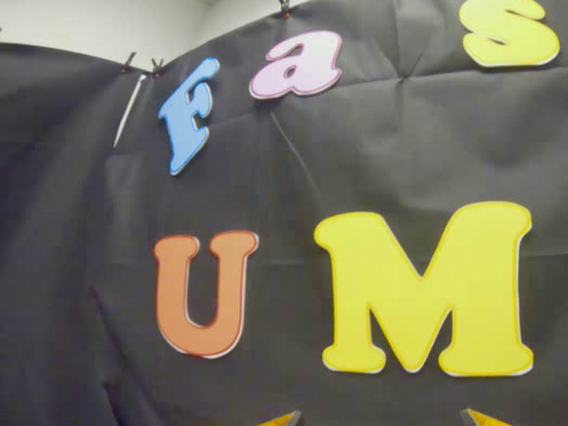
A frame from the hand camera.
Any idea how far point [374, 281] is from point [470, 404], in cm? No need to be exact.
28 cm.
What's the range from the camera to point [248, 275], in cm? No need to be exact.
66 cm.
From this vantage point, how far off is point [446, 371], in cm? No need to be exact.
43 cm.
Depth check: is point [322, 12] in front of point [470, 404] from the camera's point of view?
No.
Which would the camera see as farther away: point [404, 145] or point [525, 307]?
Point [404, 145].
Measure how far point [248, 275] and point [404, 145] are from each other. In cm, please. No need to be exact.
40 cm.
